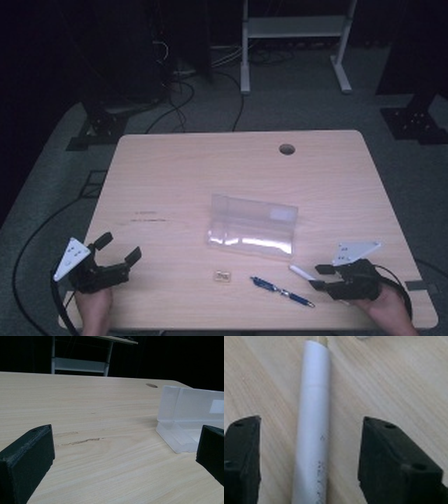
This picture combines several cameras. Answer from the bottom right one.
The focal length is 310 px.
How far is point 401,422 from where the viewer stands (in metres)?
0.142

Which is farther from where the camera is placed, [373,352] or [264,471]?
[373,352]

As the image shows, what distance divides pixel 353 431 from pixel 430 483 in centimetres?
6.8

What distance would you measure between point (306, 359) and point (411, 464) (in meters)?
0.080

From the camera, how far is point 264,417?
13.7cm

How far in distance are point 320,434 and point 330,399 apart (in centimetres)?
2.4

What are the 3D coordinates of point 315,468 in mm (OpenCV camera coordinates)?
(-8, 19, 119)

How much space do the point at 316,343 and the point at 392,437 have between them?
70 mm

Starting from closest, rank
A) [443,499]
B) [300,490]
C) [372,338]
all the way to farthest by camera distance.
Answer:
[443,499], [300,490], [372,338]

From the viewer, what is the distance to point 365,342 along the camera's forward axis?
6.25 inches

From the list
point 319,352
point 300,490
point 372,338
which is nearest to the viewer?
point 300,490

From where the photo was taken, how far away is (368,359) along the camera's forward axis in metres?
0.154

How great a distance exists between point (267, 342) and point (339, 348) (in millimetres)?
36

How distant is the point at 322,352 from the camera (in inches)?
5.50

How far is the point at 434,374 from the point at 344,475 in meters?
0.065

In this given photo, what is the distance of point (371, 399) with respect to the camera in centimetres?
14.5

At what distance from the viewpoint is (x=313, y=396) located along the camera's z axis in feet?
0.430

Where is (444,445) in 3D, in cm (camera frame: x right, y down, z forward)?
(4.4, 1.1, 13.9)

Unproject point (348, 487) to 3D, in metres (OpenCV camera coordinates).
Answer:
(0.004, 0.027, 0.128)

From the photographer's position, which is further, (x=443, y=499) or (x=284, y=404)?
(x=284, y=404)

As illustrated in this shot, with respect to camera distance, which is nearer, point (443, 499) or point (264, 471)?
point (443, 499)

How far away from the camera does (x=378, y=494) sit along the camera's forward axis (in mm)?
87

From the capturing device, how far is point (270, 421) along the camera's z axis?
13.7 cm
